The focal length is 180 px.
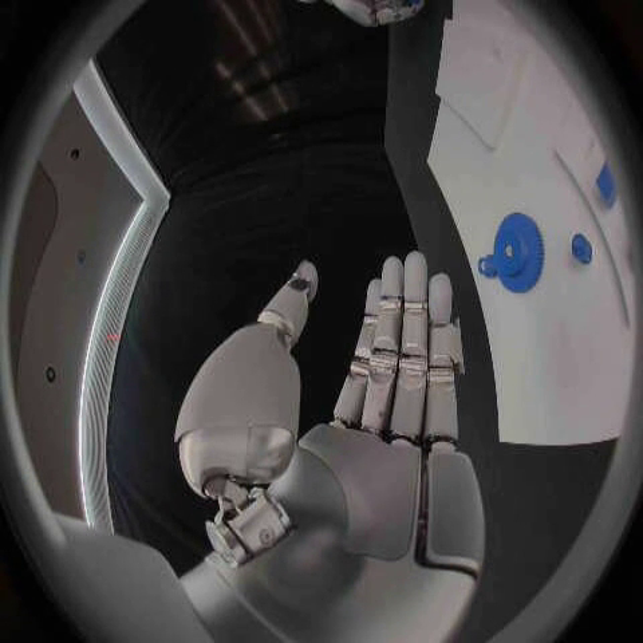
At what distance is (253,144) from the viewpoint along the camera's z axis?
972 mm

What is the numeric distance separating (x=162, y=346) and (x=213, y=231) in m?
0.598

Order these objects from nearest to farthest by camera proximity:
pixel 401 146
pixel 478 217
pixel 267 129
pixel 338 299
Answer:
pixel 478 217 < pixel 401 146 < pixel 338 299 < pixel 267 129

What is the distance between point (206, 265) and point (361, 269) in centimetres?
78.8

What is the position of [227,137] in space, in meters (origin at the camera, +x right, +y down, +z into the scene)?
(-0.678, -1.036, 0.928)

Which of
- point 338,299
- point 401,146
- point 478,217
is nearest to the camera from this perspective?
point 478,217

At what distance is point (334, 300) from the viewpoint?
0.655m

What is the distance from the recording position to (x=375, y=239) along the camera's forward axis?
0.705 meters

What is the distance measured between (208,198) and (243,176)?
290mm

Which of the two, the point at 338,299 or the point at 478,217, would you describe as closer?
the point at 478,217

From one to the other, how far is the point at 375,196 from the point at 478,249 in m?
0.727

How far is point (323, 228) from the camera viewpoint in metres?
0.759

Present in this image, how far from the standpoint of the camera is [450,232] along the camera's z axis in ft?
0.759

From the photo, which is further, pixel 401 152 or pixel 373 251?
pixel 373 251

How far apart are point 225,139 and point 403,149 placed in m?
1.276

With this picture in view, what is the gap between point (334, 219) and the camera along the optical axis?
765 millimetres

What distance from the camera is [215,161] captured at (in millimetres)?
1043

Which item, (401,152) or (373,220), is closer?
(401,152)

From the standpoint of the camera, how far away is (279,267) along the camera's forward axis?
2.438 ft

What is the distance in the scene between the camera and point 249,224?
2.821 feet

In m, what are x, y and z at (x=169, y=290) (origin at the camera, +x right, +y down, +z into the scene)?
(-0.935, -0.153, 0.871)

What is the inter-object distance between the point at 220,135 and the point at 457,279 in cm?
151.0

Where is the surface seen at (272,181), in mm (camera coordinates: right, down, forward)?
(-297, -652, 923)
